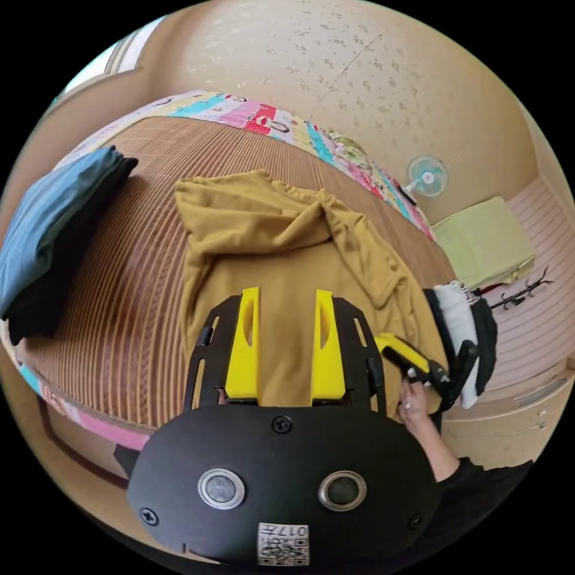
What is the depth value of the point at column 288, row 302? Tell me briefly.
About 24.0 cm from the camera.
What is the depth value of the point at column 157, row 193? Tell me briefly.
About 21.4 cm from the camera.
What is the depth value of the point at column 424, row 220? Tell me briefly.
About 109.8 cm from the camera.
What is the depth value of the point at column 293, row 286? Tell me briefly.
About 25.5 cm from the camera.
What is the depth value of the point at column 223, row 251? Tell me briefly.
About 21.1 cm from the camera.
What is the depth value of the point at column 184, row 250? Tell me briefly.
About 20.7 cm from the camera.
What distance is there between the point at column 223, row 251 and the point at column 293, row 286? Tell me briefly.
Looks like 11.2 cm.
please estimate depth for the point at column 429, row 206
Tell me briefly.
Around 136.5 cm.
